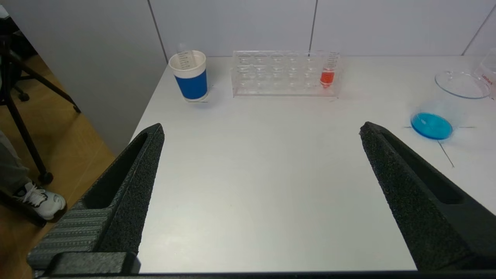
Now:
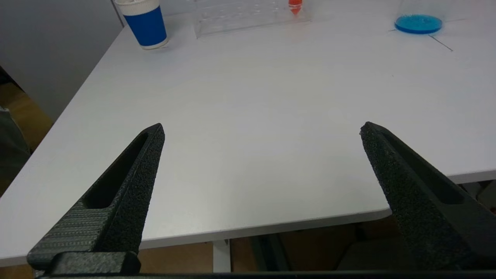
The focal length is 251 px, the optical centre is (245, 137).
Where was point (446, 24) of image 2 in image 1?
[456, 132]
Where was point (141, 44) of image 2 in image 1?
[184, 96]
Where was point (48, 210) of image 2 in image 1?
hidden
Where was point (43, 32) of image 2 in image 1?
[95, 52]
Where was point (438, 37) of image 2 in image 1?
[446, 145]
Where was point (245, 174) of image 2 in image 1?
[264, 266]
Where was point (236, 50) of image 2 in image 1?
[268, 122]
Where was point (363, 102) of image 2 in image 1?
[367, 210]
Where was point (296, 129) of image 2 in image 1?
[308, 228]
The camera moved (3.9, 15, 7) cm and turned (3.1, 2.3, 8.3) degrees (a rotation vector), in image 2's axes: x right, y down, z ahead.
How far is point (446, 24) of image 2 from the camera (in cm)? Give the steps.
Same point in image 1: (456, 132)
Lens distortion: small
Corrected for the turn = (456, 132) rotated by (-3.1, -2.3, -8.3) degrees = (437, 117)
Parallax in y = 117 - 24 = 93 px
Pixels from centre = 117 - 137 = -20 px
Depth = (focal length * move down - pixels from centre * move ahead) / parallax = (251 * 15 - (-20) * 7) / 93 = (3765 - (-140)) / 93 = 3905 / 93 = 42.0 cm
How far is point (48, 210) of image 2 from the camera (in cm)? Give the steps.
Same point in image 1: hidden, so can't triangulate
Depth by eye: about 25.8 cm
